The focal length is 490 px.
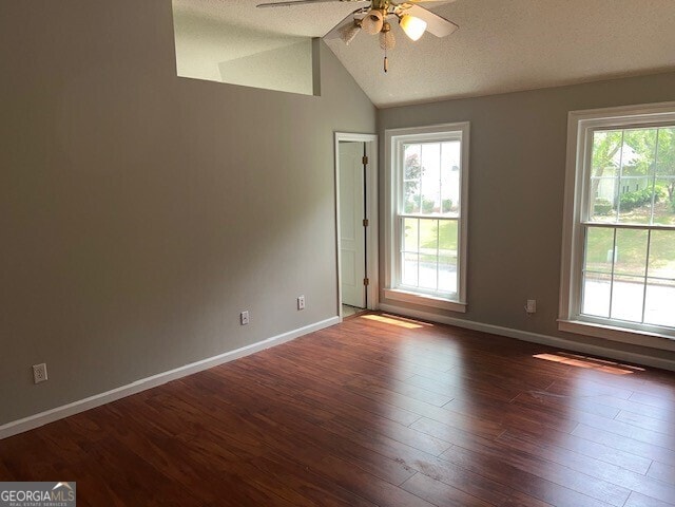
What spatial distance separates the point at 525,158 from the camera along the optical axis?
4359mm

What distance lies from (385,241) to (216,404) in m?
2.77

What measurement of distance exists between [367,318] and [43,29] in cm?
381

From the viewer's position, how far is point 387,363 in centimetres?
407

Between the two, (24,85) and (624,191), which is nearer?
(24,85)

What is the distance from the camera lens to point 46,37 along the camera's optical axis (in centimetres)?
295

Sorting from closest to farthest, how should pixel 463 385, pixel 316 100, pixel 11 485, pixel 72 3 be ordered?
pixel 11 485 < pixel 72 3 < pixel 463 385 < pixel 316 100

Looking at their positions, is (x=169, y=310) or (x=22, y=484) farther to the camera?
(x=169, y=310)

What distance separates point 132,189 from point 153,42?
104 centimetres

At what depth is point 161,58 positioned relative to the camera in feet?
11.5

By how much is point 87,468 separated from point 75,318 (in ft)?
3.26

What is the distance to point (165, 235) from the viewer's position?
3.65 metres

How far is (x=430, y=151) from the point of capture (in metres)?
5.09

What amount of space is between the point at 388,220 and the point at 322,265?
1.01 m

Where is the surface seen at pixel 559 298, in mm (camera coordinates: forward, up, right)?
(4305, -391, 1938)

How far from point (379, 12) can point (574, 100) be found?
2.50 meters

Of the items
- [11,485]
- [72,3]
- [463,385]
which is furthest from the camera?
[463,385]

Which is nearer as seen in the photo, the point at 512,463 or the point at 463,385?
the point at 512,463

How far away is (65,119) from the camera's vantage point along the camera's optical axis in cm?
308

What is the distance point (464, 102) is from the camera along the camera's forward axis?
4.68 metres

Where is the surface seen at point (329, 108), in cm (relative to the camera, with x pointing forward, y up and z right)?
(479, 141, -8)

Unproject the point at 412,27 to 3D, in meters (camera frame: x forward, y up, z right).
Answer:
(2.38, 1.09, 0.36)

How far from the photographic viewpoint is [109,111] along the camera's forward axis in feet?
10.8
